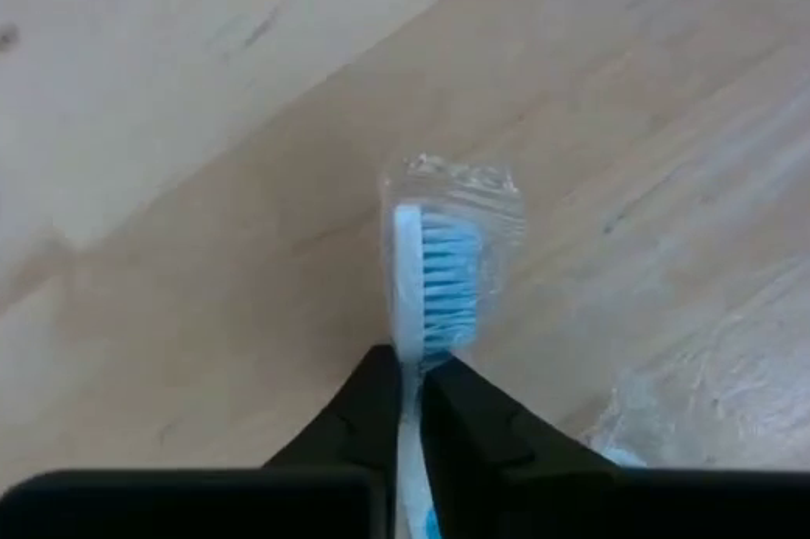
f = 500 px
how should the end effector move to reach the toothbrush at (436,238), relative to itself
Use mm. right 4mm, then up 31mm, then back 12mm
